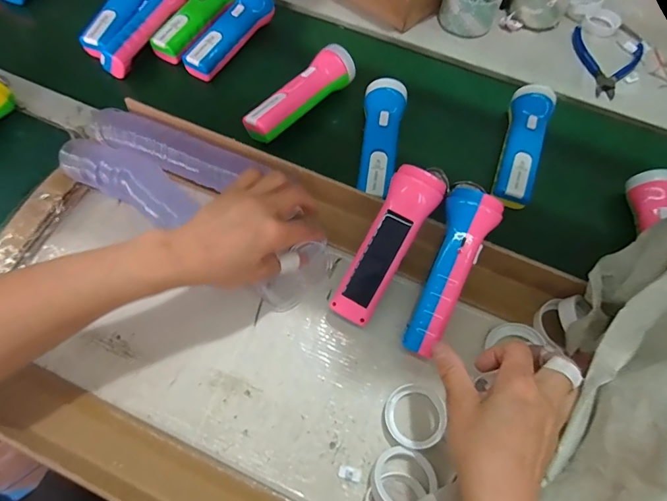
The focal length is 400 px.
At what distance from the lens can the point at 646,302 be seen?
287 mm

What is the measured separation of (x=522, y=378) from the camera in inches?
10.79

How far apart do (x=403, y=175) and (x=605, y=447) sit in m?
0.260

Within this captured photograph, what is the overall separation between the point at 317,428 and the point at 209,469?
0.100 metres

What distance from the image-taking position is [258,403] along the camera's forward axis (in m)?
0.379

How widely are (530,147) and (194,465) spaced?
0.498 m

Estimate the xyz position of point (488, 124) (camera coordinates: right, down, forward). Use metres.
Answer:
(0.212, -0.172, 0.554)

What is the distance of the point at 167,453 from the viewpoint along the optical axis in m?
0.361

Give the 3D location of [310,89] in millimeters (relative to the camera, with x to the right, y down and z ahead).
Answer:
(-29, -201, 506)

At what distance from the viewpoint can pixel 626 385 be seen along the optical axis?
26.9cm

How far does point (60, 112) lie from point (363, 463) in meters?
0.550

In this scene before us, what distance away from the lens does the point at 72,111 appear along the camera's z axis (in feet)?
1.708

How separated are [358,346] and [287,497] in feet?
0.475

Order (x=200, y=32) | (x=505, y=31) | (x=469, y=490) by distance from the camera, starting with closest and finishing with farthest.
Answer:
(x=469, y=490) < (x=200, y=32) < (x=505, y=31)

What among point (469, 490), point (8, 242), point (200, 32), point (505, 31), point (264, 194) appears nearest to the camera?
point (469, 490)

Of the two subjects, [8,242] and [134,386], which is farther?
[8,242]

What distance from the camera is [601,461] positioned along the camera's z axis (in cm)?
26.4

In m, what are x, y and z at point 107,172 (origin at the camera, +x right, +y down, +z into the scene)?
(-0.246, -0.085, 0.439)

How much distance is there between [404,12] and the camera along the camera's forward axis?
1.931 ft

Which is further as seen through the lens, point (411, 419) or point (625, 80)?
point (625, 80)

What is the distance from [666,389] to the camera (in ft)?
0.797

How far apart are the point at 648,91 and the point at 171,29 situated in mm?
688
